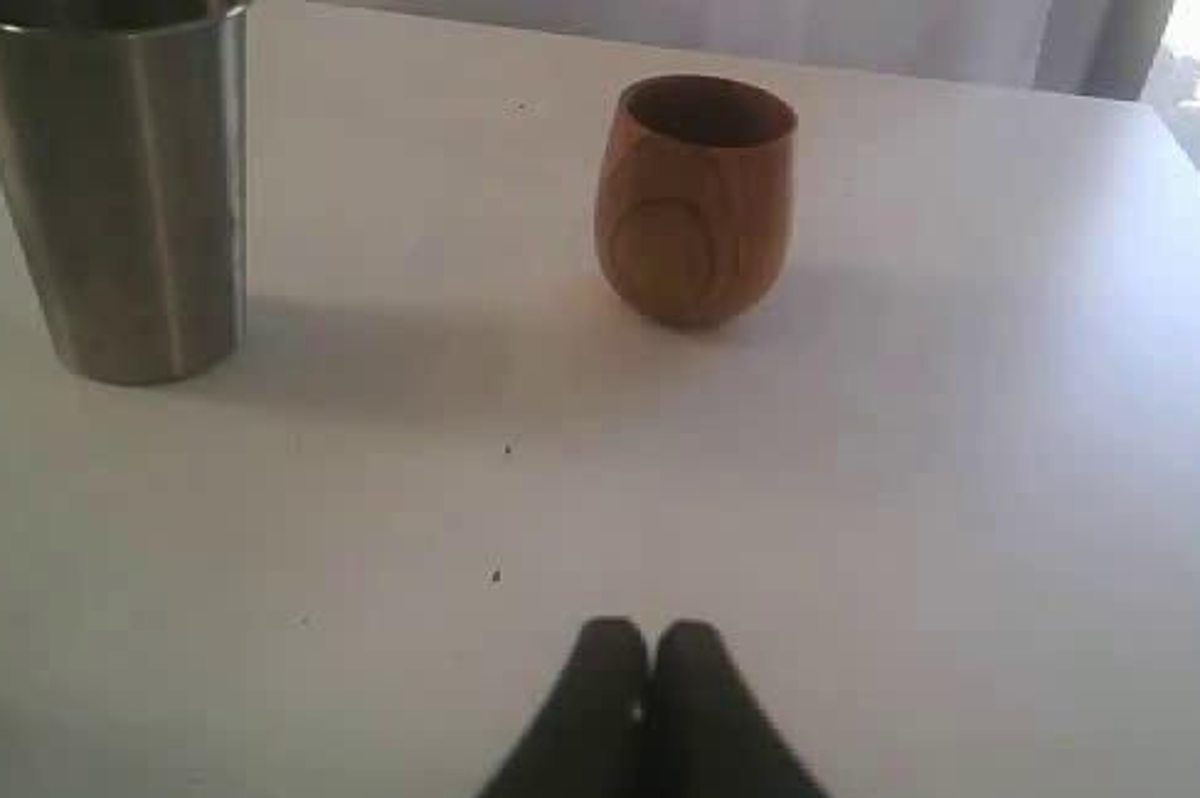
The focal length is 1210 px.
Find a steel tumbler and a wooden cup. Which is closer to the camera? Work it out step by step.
Steel tumbler: at (99, 153), depth ≈ 33.5 cm
Wooden cup: at (696, 200), depth ≈ 41.6 cm
Depths: 33.5 < 41.6
Closer to the camera: steel tumbler
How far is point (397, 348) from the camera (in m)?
0.436
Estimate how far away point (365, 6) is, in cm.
75.6
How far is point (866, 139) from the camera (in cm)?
64.8
